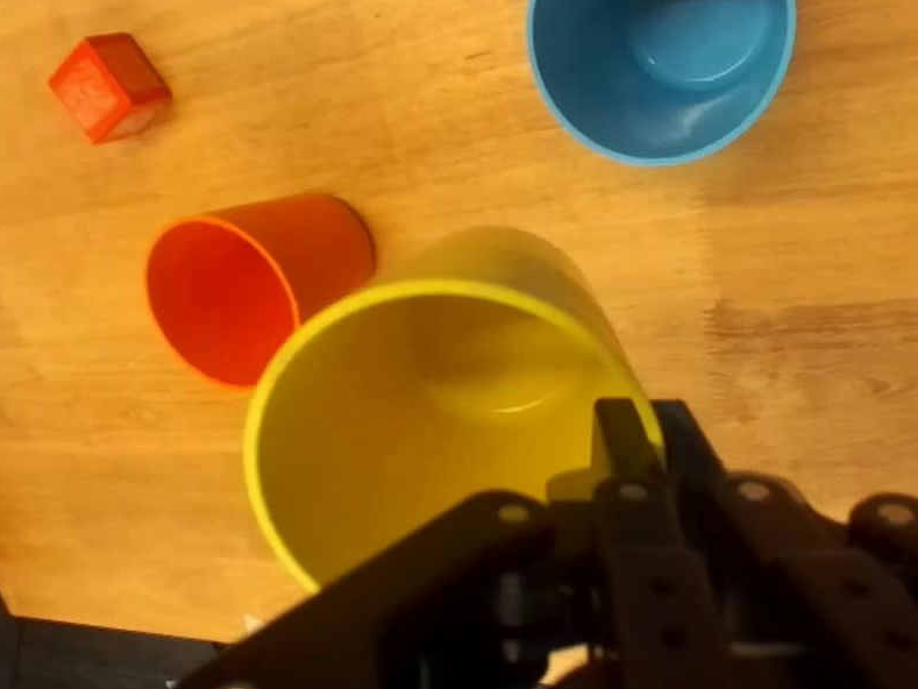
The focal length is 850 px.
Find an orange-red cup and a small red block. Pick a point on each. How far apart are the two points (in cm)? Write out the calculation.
Orange-red cup: at (255, 286), depth ≈ 41.5 cm
Small red block: at (111, 89), depth ≈ 39.4 cm
Difference in the image plane ≈ 10.8 cm
Depth difference = 41.5 - 39.4 = 2.1 cm
Straight-line distance = √(difference in the image plane² + depth difference²) = √(10.8² + 2.1²) = 11.0 cm
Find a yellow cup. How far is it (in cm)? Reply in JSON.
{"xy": [426, 395], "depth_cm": 23.2}
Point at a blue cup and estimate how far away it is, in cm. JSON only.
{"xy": [663, 7], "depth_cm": 31.5}
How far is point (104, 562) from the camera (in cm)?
59.5
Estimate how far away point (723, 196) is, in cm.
33.8
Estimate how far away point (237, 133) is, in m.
0.411
